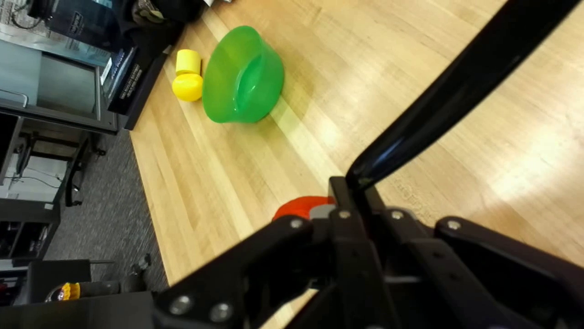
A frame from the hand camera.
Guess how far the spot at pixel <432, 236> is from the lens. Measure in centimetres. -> The spot at pixel <432, 236> sits about 11.8 cm away.
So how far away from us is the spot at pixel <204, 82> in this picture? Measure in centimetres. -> It's 44.2 cm away.
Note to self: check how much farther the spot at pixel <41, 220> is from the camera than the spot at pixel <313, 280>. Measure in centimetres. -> 418.0 cm more distance.
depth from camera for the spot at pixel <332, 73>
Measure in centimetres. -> Estimated at 35.3 cm.
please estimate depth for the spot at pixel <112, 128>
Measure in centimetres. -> 392.6 cm or so.
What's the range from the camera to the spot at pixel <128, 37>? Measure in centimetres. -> Roughly 61.5 cm.
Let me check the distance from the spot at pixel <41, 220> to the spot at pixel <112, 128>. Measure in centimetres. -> The distance is about 163.6 cm.
